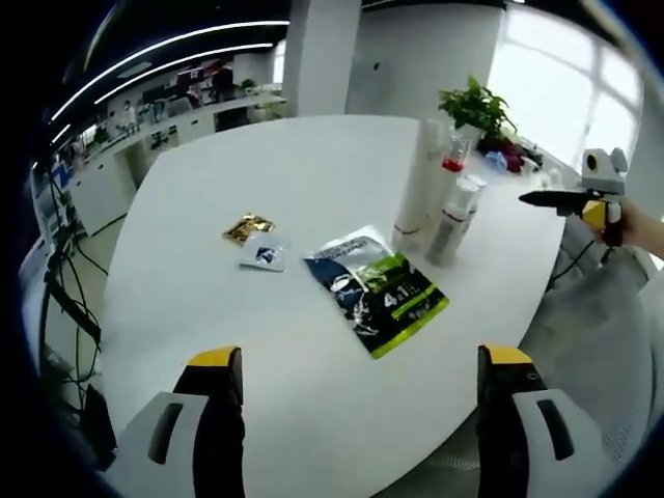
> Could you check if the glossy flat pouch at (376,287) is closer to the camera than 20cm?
no
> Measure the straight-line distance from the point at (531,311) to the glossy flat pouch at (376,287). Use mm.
251mm
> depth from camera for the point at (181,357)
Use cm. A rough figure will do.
16cm
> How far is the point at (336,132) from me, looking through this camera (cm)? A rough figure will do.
73cm
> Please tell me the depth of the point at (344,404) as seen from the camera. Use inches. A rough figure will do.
6in
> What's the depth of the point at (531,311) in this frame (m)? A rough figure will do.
0.25m
